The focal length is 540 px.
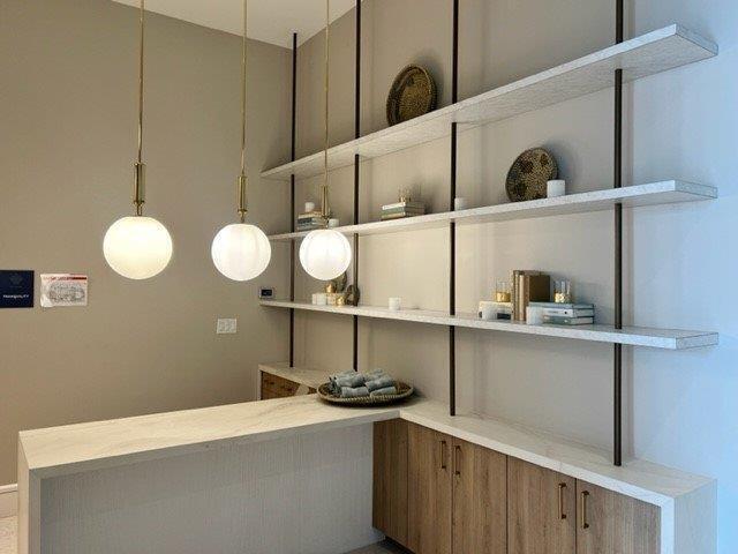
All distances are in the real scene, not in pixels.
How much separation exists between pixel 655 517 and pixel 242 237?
5.67 ft

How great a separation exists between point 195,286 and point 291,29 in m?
2.12

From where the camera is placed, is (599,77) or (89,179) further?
(89,179)

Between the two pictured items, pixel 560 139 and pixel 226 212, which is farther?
pixel 226 212

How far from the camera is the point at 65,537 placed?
219 cm

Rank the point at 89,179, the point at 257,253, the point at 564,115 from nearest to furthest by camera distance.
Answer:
the point at 257,253 → the point at 564,115 → the point at 89,179

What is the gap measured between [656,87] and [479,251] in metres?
1.09

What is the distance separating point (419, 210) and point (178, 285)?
198cm

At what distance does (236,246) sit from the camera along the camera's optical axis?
2.02 meters

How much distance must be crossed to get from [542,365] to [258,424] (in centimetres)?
134

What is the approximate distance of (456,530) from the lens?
255 cm

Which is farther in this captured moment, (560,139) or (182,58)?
(182,58)

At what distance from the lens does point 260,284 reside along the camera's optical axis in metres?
4.38

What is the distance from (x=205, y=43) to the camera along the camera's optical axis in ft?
13.6

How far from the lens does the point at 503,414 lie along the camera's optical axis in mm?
2707

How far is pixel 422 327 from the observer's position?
10.5 ft

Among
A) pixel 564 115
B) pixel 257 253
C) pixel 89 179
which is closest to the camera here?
pixel 257 253

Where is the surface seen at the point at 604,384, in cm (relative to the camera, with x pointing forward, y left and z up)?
(227, -99, -45)

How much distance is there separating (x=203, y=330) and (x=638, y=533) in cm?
318

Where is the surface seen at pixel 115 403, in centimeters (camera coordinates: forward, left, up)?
(377, 176, -88)

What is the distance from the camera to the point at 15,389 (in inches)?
135

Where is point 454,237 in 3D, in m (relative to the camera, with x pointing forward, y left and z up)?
(2.90, -0.46, 0.21)

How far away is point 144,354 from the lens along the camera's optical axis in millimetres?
3875
